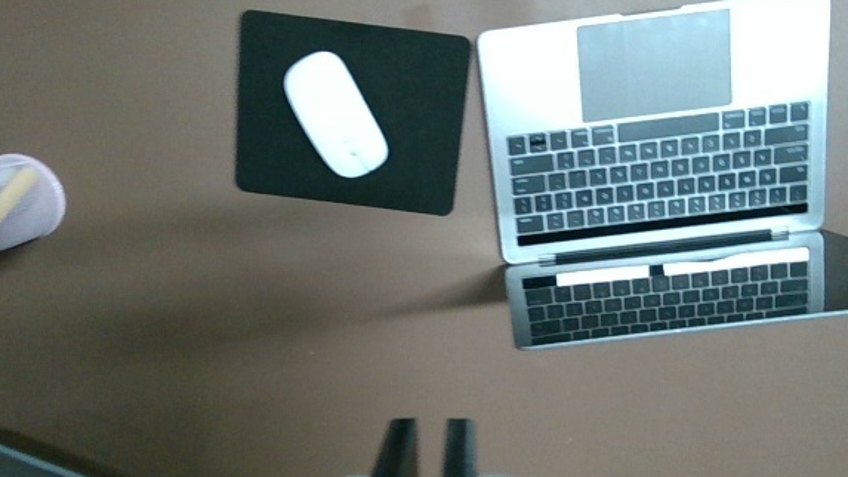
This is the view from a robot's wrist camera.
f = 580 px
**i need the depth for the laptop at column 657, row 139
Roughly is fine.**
around 20 in

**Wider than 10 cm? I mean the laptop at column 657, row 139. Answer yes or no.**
yes

